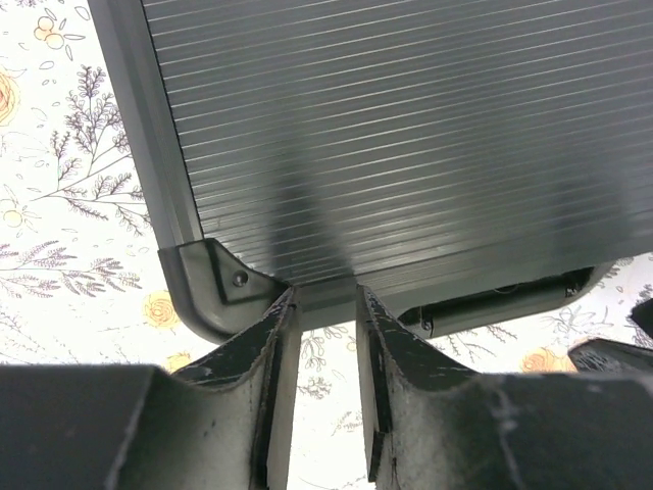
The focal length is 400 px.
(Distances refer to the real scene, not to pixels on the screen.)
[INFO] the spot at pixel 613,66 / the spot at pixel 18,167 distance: 30.8 cm
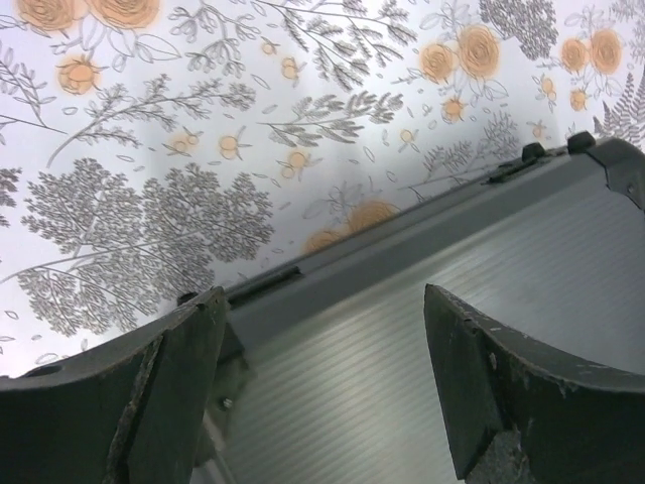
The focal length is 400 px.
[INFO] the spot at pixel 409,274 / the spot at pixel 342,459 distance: 9.8 cm
